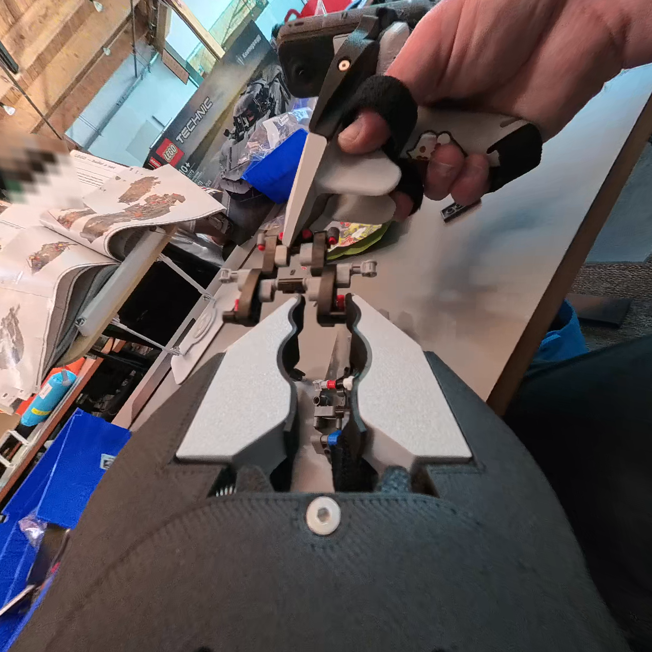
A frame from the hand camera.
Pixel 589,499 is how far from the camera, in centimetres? Approximately 21.5 centimetres
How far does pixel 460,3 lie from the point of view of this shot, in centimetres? Approximately 12.8 centimetres
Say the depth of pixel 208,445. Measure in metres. Approximately 0.065 metres
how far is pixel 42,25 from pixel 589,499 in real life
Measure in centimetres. Approximately 680.3 centimetres
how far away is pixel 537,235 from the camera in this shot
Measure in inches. Approximately 7.3 inches
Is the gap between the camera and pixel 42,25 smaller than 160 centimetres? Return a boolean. False
